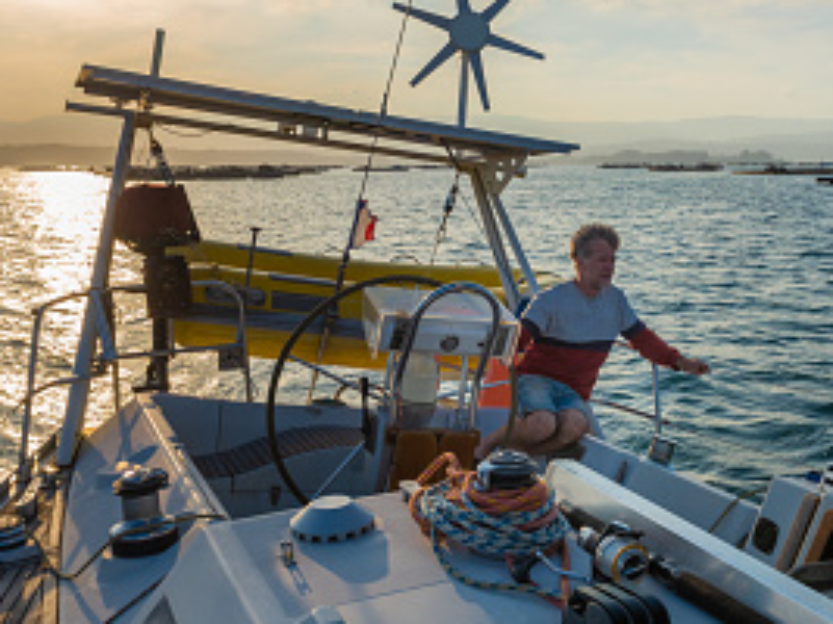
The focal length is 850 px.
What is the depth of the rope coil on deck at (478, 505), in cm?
212.3
